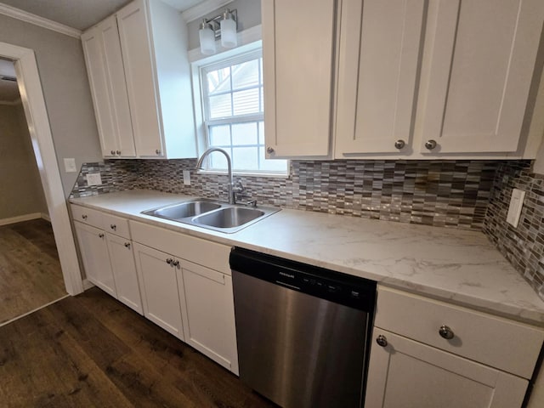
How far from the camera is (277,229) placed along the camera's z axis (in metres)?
1.23

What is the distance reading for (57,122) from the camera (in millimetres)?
1992

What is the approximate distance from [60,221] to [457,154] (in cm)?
292

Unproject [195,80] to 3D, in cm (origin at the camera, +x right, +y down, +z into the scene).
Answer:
(-65, -104, 191)

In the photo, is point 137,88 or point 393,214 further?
point 137,88

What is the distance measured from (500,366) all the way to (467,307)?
18 centimetres

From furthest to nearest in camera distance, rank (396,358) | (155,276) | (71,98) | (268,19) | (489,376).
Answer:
(71,98) → (155,276) → (268,19) → (396,358) → (489,376)

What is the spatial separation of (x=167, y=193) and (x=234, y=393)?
1789mm

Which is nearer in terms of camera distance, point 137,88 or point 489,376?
point 489,376

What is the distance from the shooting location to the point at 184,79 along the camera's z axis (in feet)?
6.08

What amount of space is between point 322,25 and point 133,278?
1.99m

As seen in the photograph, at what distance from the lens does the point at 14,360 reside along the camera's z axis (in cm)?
152

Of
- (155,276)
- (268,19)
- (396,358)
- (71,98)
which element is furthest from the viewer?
(71,98)

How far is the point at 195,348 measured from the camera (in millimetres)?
1517

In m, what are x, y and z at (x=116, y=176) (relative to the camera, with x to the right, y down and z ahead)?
(-1.68, -0.30, 2.45)

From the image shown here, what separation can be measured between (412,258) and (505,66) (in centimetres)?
70

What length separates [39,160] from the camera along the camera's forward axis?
6.40ft

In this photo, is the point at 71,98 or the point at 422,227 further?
the point at 71,98

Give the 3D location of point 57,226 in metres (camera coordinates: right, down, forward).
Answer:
(-1.96, 0.21, 2.08)

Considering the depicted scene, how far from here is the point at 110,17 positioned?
1.78 metres

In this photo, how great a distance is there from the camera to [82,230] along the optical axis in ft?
6.89

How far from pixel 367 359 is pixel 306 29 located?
1429 millimetres

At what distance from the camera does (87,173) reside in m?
2.22
